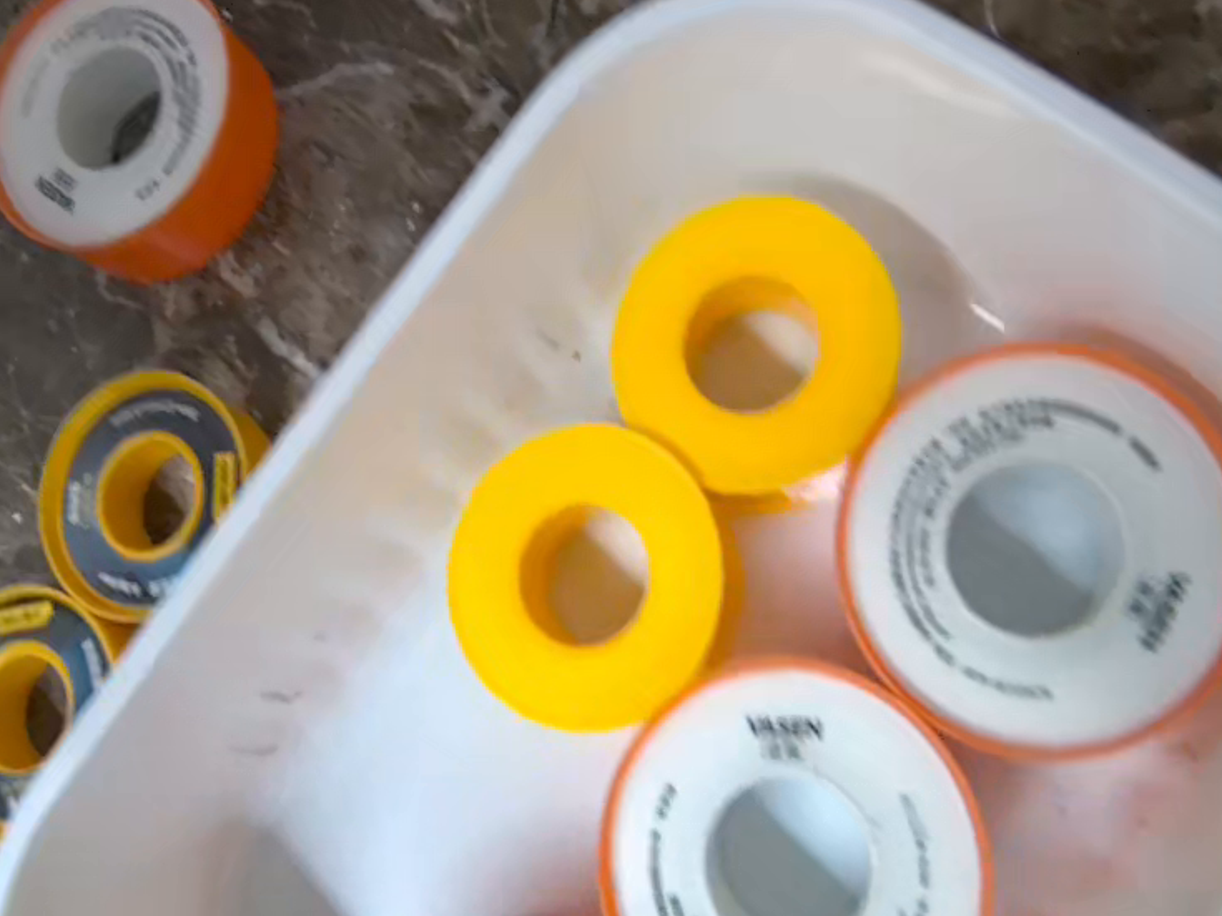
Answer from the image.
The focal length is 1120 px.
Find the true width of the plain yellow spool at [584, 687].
2.3 inches

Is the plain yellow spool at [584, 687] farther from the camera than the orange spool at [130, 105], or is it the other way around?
The orange spool

